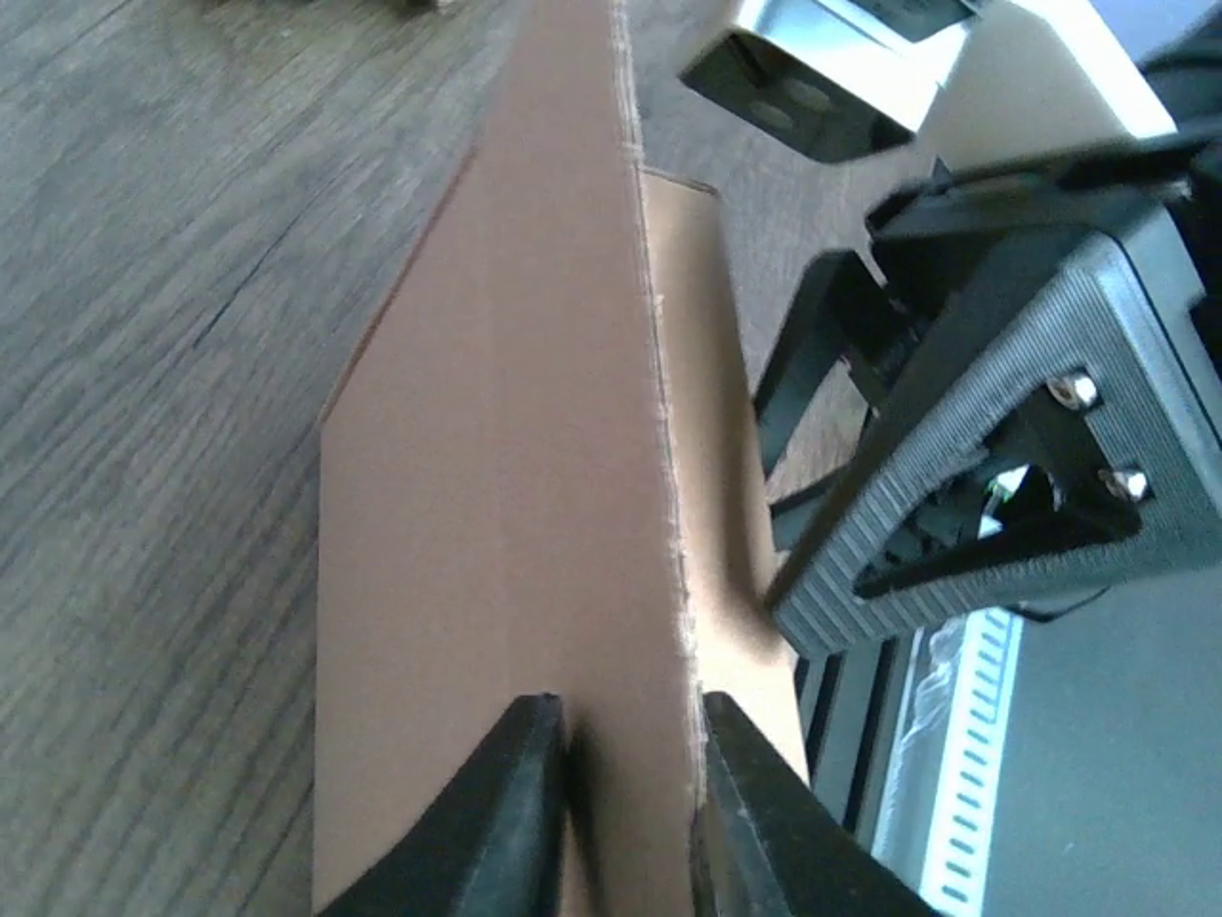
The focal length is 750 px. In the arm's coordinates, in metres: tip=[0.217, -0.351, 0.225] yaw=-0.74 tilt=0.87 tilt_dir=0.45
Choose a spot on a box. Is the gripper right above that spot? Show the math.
Box: at (545, 514)
Going straight down, the gripper lands at: (623, 737)
Offset right in the picture ≈ -0.008 m
Offset up in the picture ≈ 0.032 m
Picture right, in the arm's axes = (cos(yaw), sin(yaw)) = (cos(-0.74), sin(-0.74)) = (0.738, -0.674)
Picture up, in the arm's axes = (-sin(yaw), cos(yaw)) = (0.674, 0.738)
Move = offset right × picture right + offset up × picture up = -0.008 × (0.738, -0.674) + 0.032 × (0.674, 0.738) = (0.016, 0.029) m
Goal = tip + move = (0.217, -0.351) + (0.016, 0.029) = (0.233, -0.322) m
Length of the move = √(0.016² + 0.029²) = 0.033 m
Lined up (within 0.02 m)? 0.033 ≥ 0.02, so no
